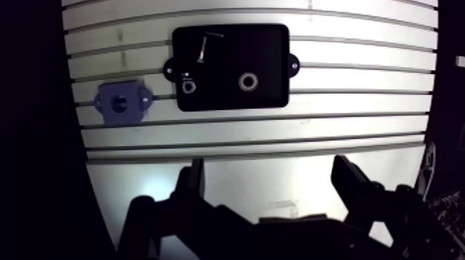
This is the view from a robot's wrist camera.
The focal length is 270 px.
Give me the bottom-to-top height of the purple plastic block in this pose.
23 millimetres
